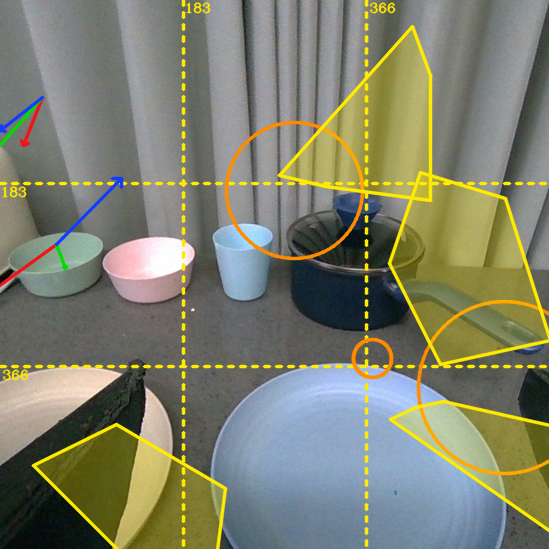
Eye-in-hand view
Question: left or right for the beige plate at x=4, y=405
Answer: Left

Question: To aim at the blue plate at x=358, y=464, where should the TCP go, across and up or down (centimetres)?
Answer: Right 4.8 cm / down 25.5 cm

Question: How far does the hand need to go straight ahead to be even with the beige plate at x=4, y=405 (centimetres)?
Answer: 22.5 cm

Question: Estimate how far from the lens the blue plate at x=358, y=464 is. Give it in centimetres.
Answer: 38.2 cm

